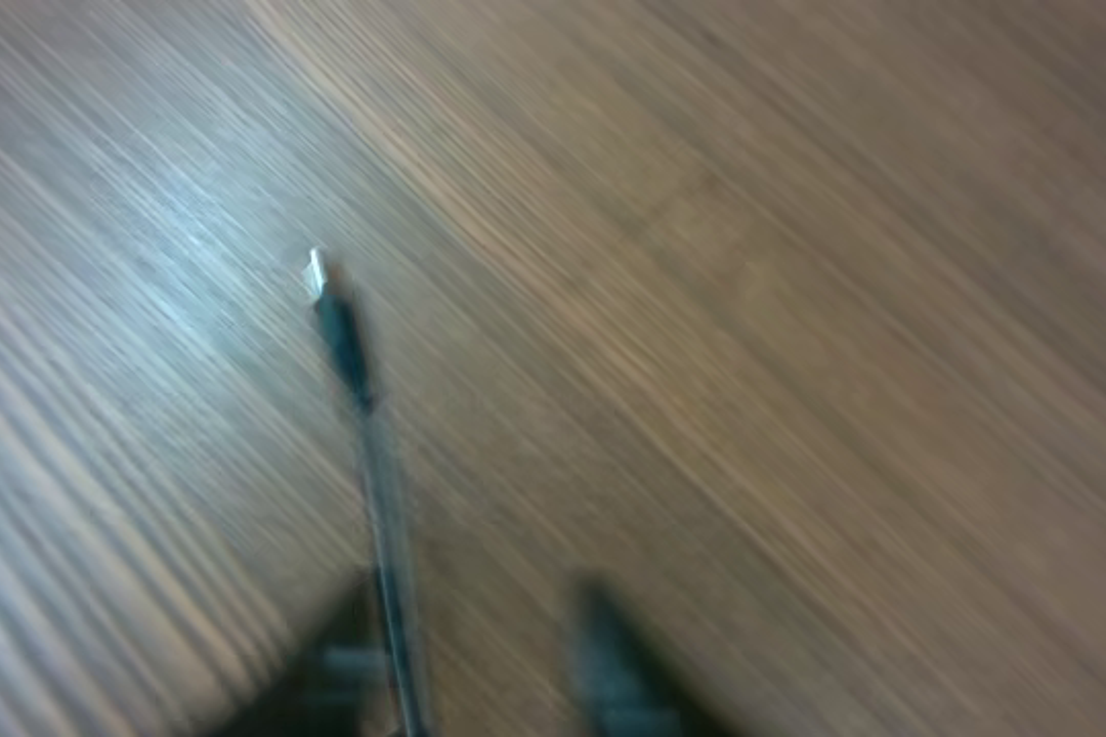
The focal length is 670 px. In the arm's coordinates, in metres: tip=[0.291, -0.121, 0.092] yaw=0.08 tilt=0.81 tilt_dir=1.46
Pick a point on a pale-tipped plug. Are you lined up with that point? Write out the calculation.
Pale-tipped plug: at (322, 277)
Going straight down, the gripper lands at: (408, 601)
Offset right in the picture: about -0.033 m
Offset up in the picture: about 0.101 m
Picture right, in the arm's axes = (cos(yaw), sin(yaw)) = (cos(0.08), sin(0.08)) = (0.997, 0.080)
Picture up, in the arm's axes = (-sin(yaw), cos(yaw)) = (-0.080, 0.997)
Move = offset right * picture right + offset up * picture up = -0.033 * (0.997, 0.080) + 0.101 * (-0.080, 0.997) = (-0.041, 0.098) m
Target = tip + move = (0.291, -0.121) + (-0.041, 0.098) = (0.250, -0.023) m
Distance to move = sqrt((-0.041)^2 + 0.098^2) = 0.106 m
Lined up (within 0.02 m)? 0.106 >= 0.02, so no
